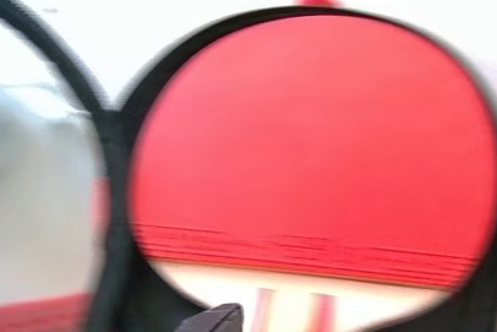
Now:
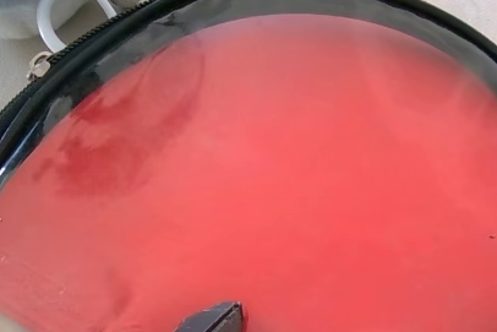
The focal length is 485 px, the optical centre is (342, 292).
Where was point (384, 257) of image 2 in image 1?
out of view
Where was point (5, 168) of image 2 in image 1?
out of view
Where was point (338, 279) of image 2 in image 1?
out of view
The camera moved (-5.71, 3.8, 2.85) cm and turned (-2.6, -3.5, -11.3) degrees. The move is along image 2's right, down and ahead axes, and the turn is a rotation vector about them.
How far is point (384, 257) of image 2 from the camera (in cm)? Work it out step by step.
Same point in image 1: out of view, so can't triangulate
Depth ~ 14.2 cm
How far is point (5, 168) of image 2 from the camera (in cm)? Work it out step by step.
Same point in image 1: out of view, so can't triangulate
Depth ~ 14.8 cm
